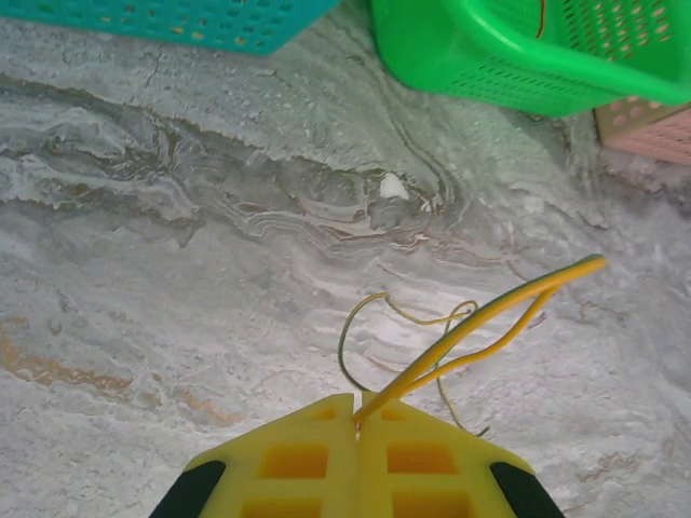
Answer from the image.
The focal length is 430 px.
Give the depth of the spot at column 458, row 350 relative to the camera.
It's roughly 272 millimetres from the lens.
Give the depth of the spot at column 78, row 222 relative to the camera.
It's roughly 190 millimetres from the lens.
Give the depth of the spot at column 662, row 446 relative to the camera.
It's roughly 349 millimetres from the lens.
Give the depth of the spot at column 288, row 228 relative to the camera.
It's roughly 236 millimetres from the lens.
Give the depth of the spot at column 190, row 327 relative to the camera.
It's roughly 203 millimetres from the lens.
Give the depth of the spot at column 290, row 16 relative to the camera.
It's roughly 200 millimetres from the lens.
